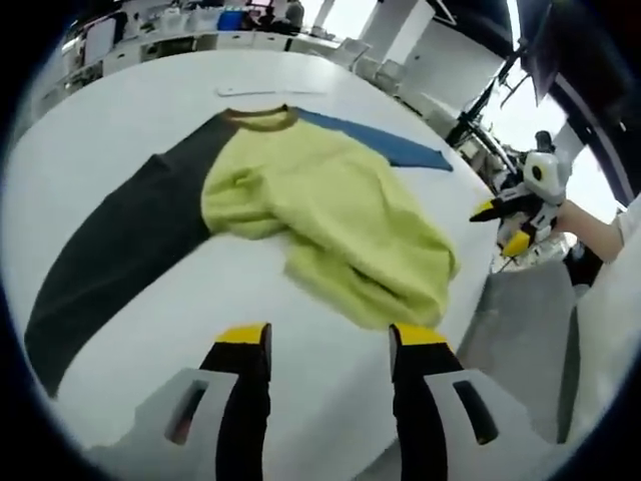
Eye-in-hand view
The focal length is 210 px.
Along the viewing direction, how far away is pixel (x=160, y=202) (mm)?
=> 163 millimeters.
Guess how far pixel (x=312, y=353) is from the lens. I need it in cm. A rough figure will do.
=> 15 centimeters.
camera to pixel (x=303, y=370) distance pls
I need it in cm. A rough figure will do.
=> 14 centimeters.
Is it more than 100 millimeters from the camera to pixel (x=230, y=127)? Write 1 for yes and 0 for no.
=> 1
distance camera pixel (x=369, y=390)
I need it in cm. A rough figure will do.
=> 15 centimeters.
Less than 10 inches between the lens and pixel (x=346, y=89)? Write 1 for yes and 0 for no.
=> 0
